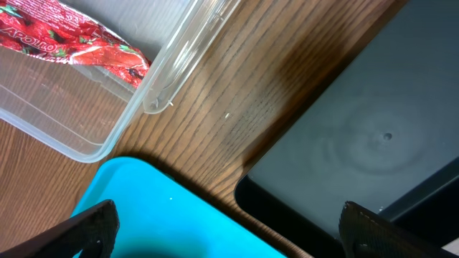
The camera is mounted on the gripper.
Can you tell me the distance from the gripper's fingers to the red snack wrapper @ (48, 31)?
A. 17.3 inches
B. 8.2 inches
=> B
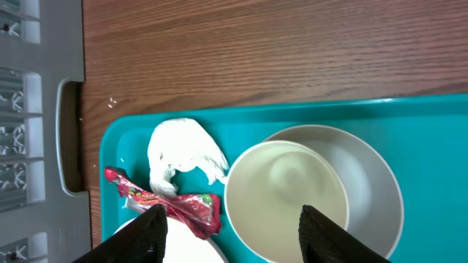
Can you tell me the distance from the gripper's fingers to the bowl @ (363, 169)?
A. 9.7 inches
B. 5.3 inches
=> B
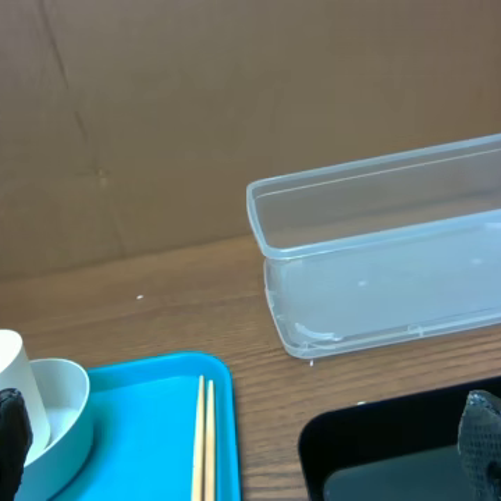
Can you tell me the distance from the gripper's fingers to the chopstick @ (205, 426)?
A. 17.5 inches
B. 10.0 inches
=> B
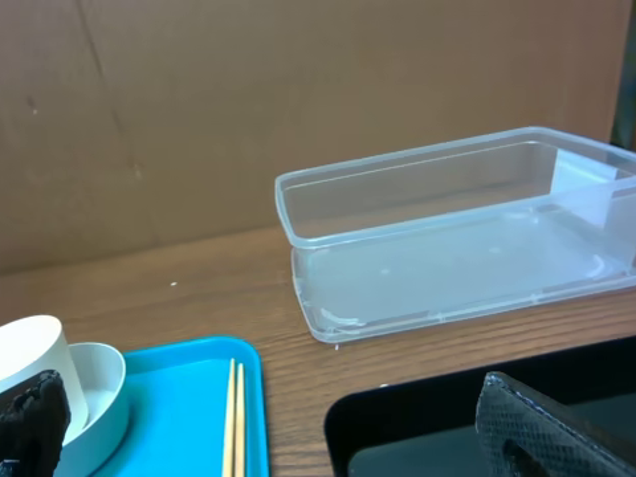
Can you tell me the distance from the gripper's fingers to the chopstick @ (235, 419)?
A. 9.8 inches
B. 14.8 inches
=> A
